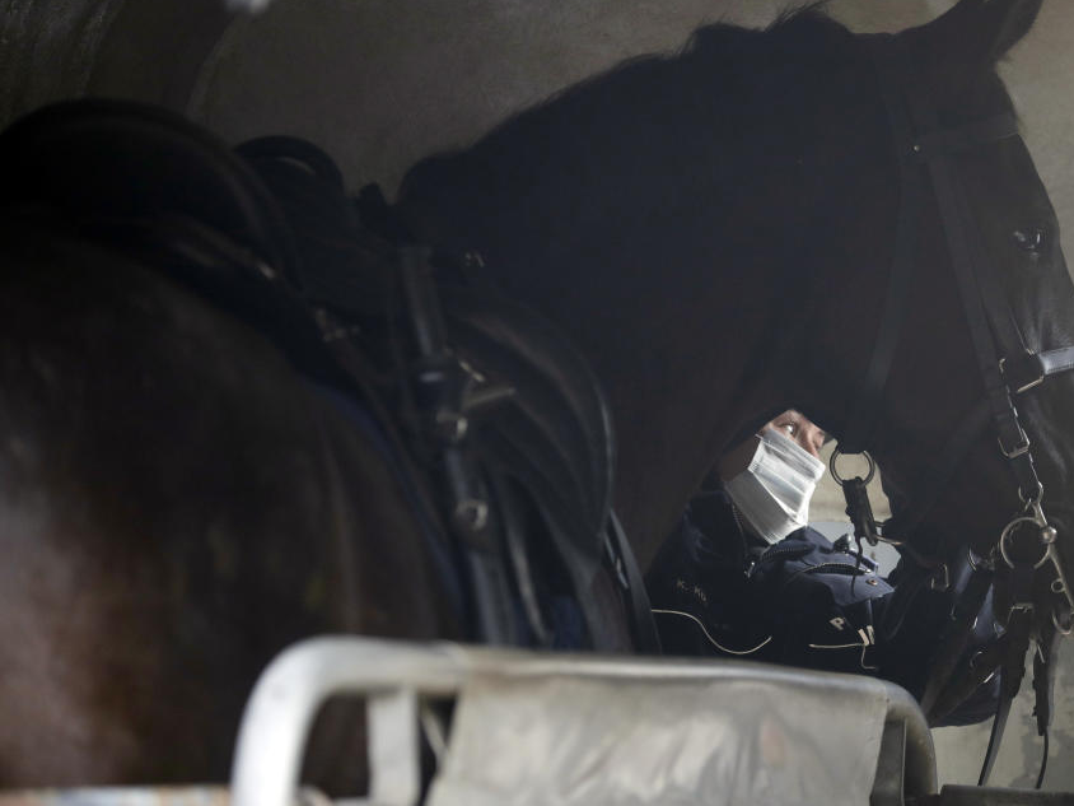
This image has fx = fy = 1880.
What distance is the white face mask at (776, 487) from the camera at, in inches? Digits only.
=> 102.1
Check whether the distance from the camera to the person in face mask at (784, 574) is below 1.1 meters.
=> no
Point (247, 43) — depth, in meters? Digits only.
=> 2.152
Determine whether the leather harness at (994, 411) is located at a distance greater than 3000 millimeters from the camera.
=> no
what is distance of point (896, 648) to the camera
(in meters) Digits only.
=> 2.156
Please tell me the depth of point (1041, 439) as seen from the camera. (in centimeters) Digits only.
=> 167.9
